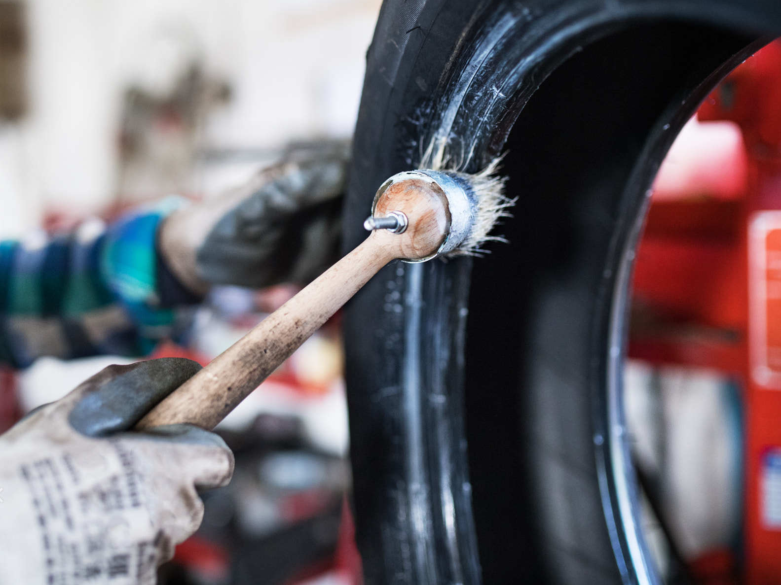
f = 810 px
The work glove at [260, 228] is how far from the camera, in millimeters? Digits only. 608
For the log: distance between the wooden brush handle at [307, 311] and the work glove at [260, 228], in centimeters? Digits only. 21.6
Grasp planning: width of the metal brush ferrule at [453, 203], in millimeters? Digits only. 51
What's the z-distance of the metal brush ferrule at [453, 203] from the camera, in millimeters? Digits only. 401
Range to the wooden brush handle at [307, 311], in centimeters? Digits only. 40.2
